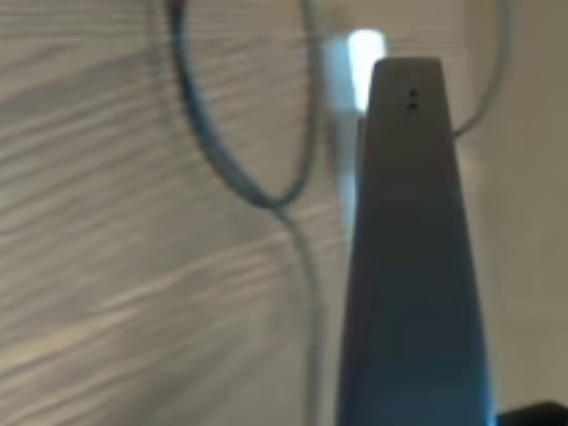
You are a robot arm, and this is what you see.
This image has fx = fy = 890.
Does point 260,167 or point 129,159 sit farther from the camera? Reply in plain English.
That's point 260,167.
Compared to point 154,383, how much farther from the lens is point 558,64? Reply in plain English.
by 53.6cm
is the camera less than 20cm away from point 99,268
(yes/no)
No.
Quick one: depth of point 143,331? Reply in plain English.
Roughly 46.9cm from the viewpoint.
What is the distance between the camera and point 105,397? Reply in plain English.
Looks like 44.0cm.
